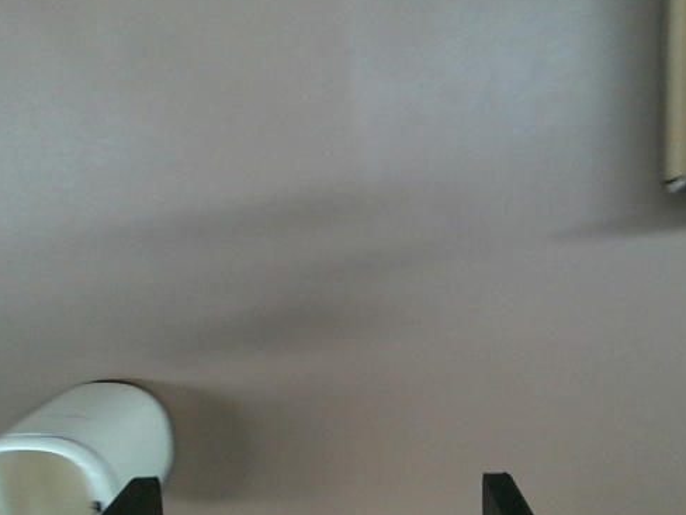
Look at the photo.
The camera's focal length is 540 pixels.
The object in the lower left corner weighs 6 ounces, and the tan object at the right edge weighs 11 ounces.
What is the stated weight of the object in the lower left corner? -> 6 ounces
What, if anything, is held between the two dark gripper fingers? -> Nothing
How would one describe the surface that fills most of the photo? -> A plain, smooth, greyish surface
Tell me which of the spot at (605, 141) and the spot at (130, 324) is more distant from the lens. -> spot at (130, 324)
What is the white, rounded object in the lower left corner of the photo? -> A cylindrical open container
